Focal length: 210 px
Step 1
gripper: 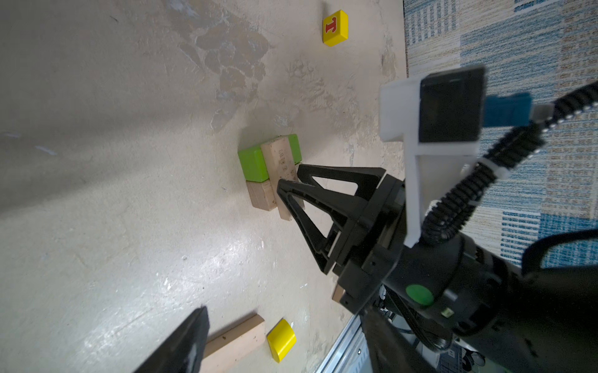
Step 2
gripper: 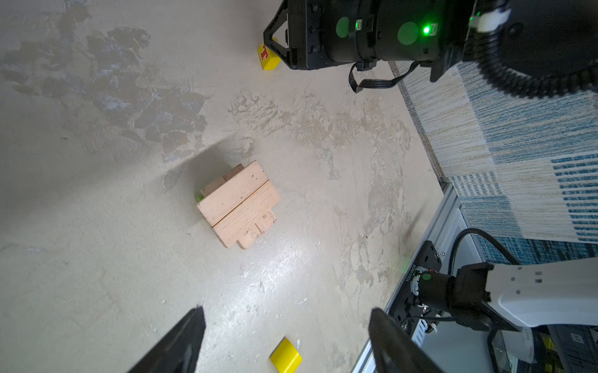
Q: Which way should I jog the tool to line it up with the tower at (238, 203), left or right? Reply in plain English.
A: Aligning the TCP with the tower at (238, 203) requires a shift to the left.
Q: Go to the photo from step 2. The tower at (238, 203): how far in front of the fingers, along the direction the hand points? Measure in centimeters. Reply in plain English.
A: The remaining forward travel before the fingers are even with the tower at (238, 203) is 11.8 centimetres.
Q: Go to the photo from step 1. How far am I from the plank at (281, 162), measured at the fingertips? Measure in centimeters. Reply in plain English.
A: The gap from the gripper tips to the plank at (281, 162) is around 12.2 centimetres.
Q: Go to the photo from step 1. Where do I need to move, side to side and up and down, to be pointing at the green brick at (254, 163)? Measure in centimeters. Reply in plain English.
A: The lateral and vertical move bringing the gripper in line with the green brick at (254, 163) is 2.9 centimetres left and 1.1 centimetres up.
